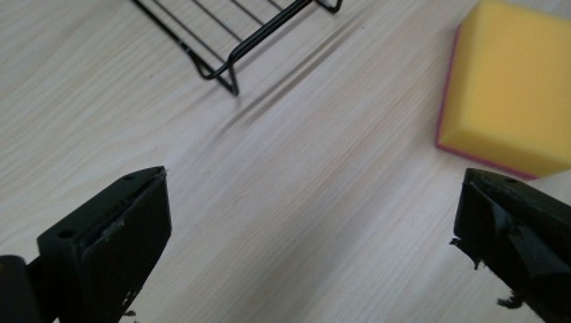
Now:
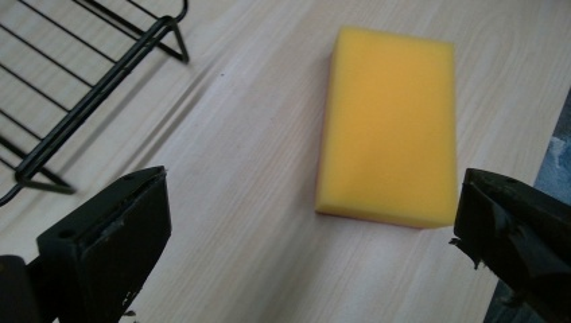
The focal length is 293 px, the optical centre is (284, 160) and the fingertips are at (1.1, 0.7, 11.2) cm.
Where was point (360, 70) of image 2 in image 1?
[496, 33]
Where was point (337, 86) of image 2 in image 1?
[476, 43]
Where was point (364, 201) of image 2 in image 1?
[495, 132]
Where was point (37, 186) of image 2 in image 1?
[220, 79]
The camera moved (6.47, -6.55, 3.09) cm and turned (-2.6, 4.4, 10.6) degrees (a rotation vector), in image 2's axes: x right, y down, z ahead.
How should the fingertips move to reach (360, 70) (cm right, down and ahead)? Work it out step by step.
Match in image 1: (496, 33)
Lens distortion: small
With the camera's turn undone = (496, 33) rotated by (2.6, -4.4, -10.6) degrees = (441, -11)
Disparity in x = 441 - 360 = 81 px
Pixels from centre = 441 - 284 = 157 px
Depth = (focal length * move right - pixels from centre * move ahead) / disparity = (293 * 6.47 - 157 * 3.09) / 81 = (1895.71 - 485.13) / 81 = 1410.58 / 81 = 17.4 cm
Right of the camera = (x - centre x) * depth / focal length = (360 - 284) * 17.4 / 293 = 4.5 cm
Down from the camera = (y - centre y) * depth / focal length = (70 - 160) * 17.4 / 293 = -5.3 cm
From the fingertips = (right, down, depth) - fingertips = (4.5, -5.3, 17.4) - (1.1, 0.7, 11.2) = (3.4, -6.0, 6.2) cm
Would the fingertips close on that exact spot? no
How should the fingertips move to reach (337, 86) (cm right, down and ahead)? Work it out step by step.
Match in image 1: (476, 43)
Lens distortion: small
With the camera's turn undone = (476, 43) rotated by (2.6, -4.4, -10.6) degrees = (424, 2)
Disparity in x = 424 - 337 = 87 px
Pixels from centre = 424 - 284 = 140 px
Depth = (focal length * move right - pixels from centre * move ahead) / disparity = (293 * 6.47 - 140 * 3.09) / 87 = (1895.71 - 432.6) / 87 = 1463.11 / 87 = 16.8 cm
Right of the camera = (x - centre x) * depth / focal length = (337 - 284) * 16.8 / 293 = 3.0 cm
Down from the camera = (y - centre y) * depth / focal length = (86 - 160) * 16.8 / 293 = -4.2 cm
From the fingertips = (right, down, depth) - fingertips = (3.0, -4.2, 16.8) - (1.1, 0.7, 11.2) = (1.9, -4.9, 5.6) cm
Would the fingertips close on that exact spot? no
